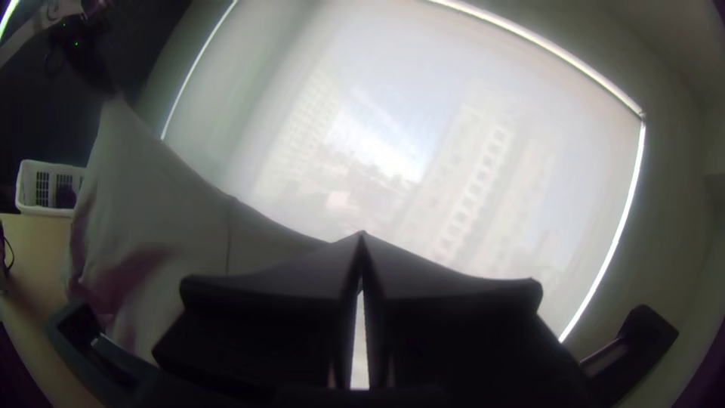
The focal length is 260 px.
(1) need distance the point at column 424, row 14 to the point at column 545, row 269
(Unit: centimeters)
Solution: 90.6
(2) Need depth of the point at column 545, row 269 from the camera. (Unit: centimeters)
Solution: 59.0
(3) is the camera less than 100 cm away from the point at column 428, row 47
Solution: Yes.
